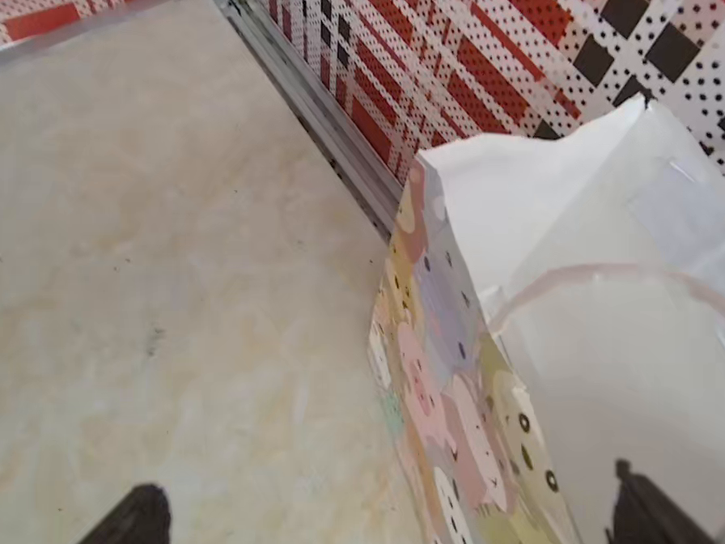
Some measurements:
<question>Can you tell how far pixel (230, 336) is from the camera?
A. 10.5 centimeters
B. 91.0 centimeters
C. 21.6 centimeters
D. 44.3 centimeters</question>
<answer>D</answer>
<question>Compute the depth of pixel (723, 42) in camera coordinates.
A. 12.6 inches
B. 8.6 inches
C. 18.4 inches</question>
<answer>B</answer>
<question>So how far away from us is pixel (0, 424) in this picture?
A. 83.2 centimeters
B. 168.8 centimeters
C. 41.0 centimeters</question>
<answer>C</answer>
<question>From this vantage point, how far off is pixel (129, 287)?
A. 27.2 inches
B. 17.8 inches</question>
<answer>B</answer>
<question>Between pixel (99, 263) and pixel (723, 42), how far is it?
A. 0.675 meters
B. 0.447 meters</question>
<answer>B</answer>
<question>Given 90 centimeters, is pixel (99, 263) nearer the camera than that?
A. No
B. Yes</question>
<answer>B</answer>
